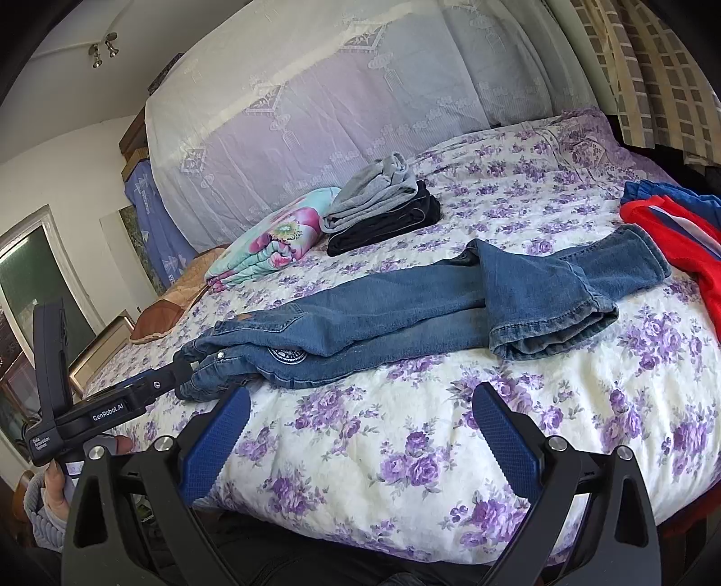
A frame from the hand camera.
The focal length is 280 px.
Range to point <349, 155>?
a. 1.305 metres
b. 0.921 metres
b.
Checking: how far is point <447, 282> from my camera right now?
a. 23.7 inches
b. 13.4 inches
b.
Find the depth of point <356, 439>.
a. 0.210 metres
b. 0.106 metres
a.
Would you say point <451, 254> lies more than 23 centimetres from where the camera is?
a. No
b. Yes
b.
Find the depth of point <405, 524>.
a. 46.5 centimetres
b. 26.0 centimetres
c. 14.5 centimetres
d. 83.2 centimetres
c.
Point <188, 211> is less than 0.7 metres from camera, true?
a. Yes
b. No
b.
